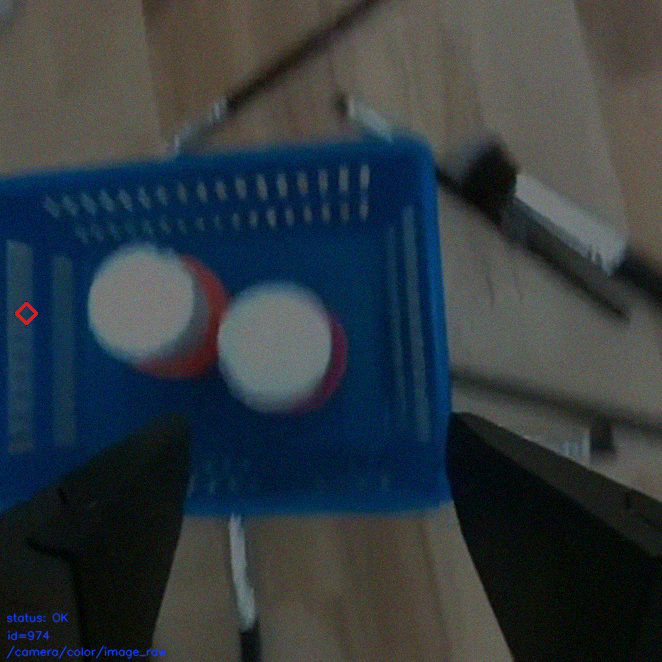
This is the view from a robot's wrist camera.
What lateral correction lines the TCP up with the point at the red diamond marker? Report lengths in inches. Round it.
4 inches left or so.
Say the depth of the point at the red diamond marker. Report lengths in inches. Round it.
Roughly 9 inches.
